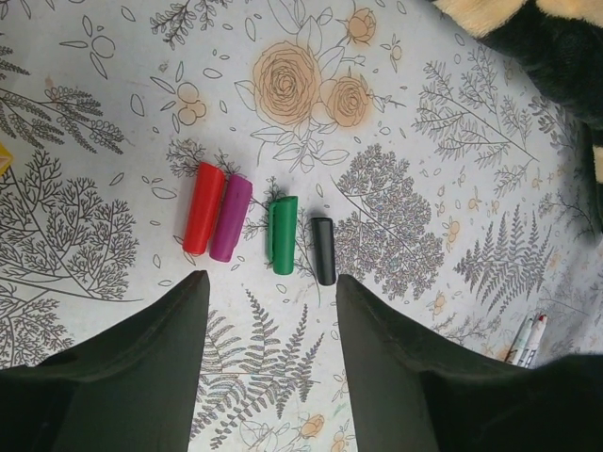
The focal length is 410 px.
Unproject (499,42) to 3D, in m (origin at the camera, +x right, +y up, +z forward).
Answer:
(0.111, 0.103, 0.232)

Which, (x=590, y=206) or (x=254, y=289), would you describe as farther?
(x=590, y=206)

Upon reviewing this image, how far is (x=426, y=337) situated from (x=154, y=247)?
133 millimetres

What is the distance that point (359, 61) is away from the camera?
0.726 ft

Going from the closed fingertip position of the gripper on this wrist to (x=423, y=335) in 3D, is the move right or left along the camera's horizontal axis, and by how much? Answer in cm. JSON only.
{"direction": "right", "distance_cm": 3.7}

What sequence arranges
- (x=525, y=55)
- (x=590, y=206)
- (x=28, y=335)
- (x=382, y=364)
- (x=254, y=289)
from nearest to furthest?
1. (x=382, y=364)
2. (x=28, y=335)
3. (x=254, y=289)
4. (x=525, y=55)
5. (x=590, y=206)

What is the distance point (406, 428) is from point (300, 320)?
0.179 metres

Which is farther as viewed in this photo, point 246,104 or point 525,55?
point 525,55

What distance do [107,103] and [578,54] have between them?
0.864 feet

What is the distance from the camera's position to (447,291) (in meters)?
0.325

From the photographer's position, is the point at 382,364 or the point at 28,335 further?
the point at 28,335

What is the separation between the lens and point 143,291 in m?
0.184

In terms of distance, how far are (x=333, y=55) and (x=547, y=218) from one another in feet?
0.955

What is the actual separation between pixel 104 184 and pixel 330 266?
0.127m

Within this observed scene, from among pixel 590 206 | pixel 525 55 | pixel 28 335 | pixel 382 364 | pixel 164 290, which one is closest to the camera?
pixel 382 364

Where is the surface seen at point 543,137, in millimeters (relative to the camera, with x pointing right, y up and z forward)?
(202, 74, 348)

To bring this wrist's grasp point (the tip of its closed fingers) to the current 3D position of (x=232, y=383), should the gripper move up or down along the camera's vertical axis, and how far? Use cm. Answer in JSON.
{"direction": "down", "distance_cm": 6.9}

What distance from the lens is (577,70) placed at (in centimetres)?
25.7

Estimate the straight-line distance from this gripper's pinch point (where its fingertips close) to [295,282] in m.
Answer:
0.086

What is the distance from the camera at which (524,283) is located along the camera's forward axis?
39.6 centimetres

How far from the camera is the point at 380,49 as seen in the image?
8.95 inches

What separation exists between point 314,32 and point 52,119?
0.126 meters

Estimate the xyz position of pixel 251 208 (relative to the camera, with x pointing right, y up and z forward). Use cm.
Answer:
(-2.6, 0.9, 20.5)

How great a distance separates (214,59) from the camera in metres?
0.177

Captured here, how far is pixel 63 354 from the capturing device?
74 millimetres

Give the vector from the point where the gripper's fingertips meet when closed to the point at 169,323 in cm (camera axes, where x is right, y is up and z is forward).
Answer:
(-2.1, -0.2, -5.6)

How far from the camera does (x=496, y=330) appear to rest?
1.274ft
